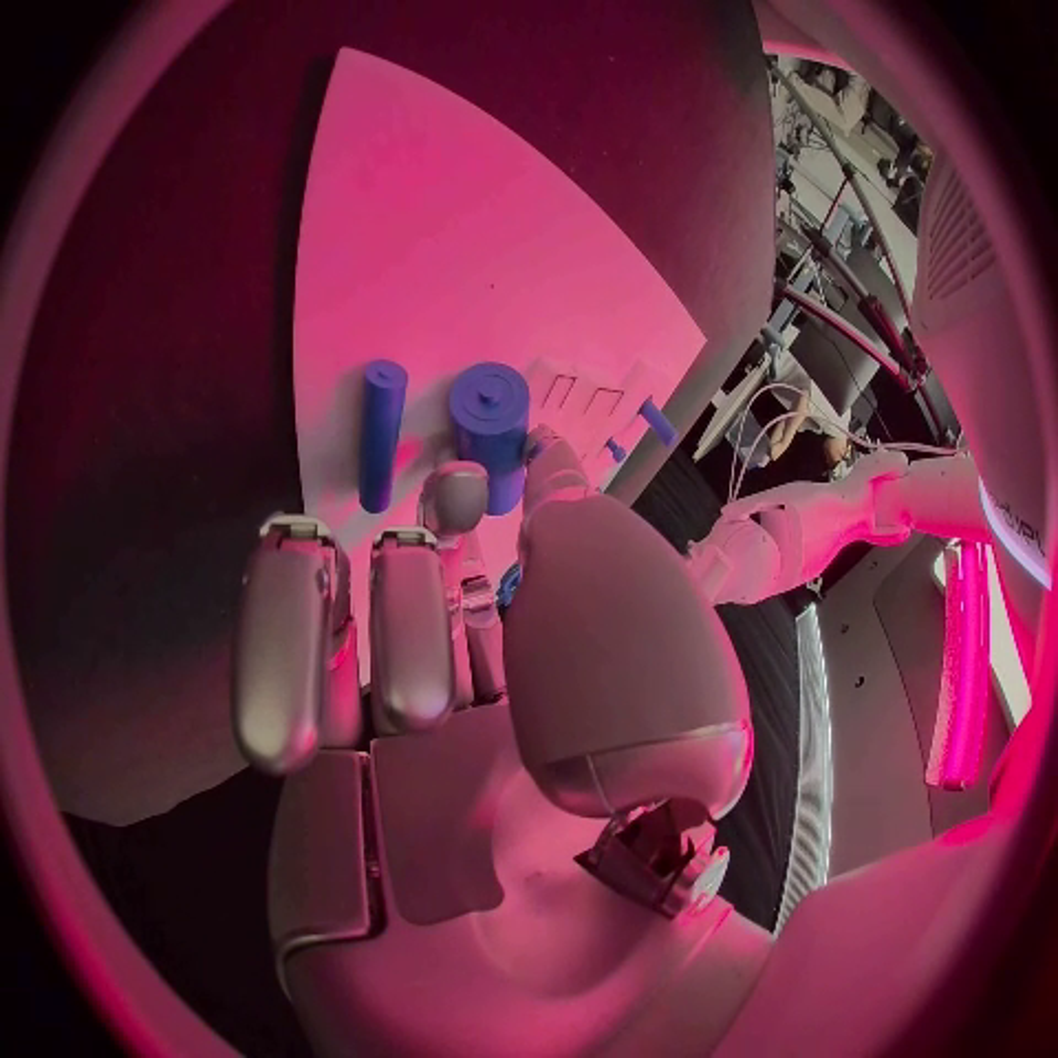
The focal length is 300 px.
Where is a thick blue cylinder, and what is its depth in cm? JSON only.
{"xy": [384, 380], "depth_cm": 8.1}
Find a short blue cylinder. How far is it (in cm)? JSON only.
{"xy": [486, 402], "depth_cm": 11.5}
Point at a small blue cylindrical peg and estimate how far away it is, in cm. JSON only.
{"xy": [651, 413], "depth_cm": 26.1}
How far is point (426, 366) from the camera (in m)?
0.10
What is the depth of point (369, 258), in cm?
6.3
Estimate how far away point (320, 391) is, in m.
0.08
